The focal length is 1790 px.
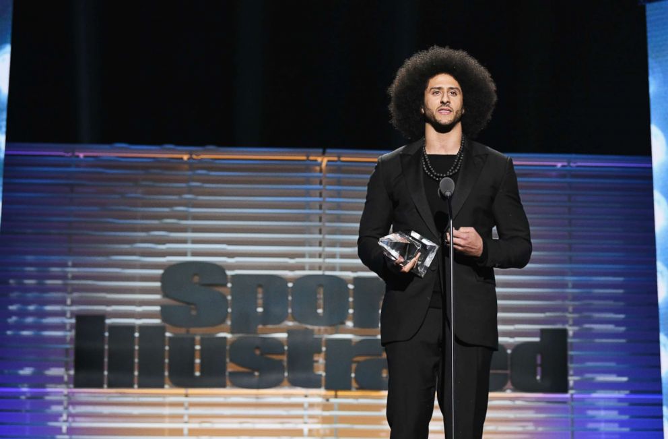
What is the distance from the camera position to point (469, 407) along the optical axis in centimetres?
546

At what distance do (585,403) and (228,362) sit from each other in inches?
81.3

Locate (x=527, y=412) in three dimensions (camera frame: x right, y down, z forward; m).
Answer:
(1.11, 1.10, 10.27)

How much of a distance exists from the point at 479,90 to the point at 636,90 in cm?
429

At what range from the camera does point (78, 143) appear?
10.3 meters

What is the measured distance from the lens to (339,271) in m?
10.4

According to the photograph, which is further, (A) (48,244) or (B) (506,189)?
(A) (48,244)

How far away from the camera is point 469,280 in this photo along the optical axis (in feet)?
18.2

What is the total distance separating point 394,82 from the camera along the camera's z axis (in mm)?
6574

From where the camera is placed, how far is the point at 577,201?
35.1 ft

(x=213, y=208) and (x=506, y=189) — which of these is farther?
(x=213, y=208)

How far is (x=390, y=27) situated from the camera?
33.1 feet

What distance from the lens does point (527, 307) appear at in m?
10.5

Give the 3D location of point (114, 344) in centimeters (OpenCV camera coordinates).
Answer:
(-124, 71, 1012)

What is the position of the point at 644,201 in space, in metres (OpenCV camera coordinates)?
(1.85, -0.11, 10.70)

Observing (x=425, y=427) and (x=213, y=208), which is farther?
(x=213, y=208)

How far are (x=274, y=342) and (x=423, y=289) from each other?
4717mm

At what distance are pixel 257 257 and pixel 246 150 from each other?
0.64 m

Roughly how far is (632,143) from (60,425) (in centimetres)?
370

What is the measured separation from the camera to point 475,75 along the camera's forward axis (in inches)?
249

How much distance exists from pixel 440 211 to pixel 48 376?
16.3 feet
